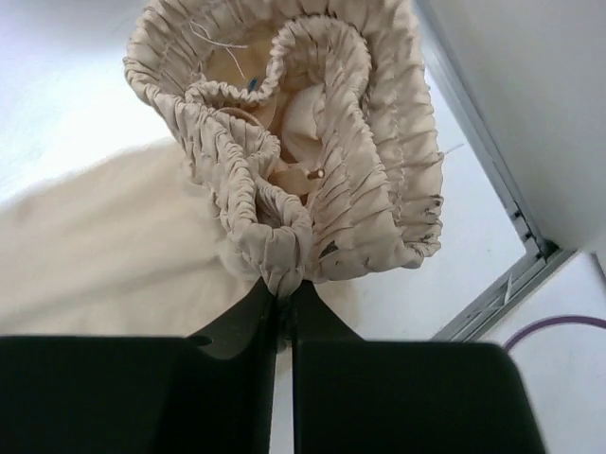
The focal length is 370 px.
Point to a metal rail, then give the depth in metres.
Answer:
(511,274), 0.399 metres

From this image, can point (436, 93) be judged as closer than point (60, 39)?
No

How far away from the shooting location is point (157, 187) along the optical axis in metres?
0.296

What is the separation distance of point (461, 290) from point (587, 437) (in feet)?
0.839

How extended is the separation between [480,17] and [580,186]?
0.649ft

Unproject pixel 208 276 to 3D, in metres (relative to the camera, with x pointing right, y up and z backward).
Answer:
(-0.079, -0.037, -0.310)

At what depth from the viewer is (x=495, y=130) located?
0.396 metres

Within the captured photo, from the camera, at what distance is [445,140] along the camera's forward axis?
1.206 feet

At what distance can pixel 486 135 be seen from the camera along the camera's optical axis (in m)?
0.385

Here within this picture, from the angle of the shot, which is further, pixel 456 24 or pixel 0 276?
pixel 456 24

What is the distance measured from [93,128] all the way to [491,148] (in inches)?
14.78

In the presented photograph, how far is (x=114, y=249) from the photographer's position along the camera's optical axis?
289 mm

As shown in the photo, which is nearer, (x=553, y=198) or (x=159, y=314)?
(x=159, y=314)

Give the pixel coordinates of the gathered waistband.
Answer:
(322, 170)

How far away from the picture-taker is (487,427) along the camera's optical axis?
0.096ft

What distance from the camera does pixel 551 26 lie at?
307 millimetres

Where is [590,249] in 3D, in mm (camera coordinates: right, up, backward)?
(325, -19, -415)

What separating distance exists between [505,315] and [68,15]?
0.482 m

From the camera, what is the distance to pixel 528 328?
1.326ft
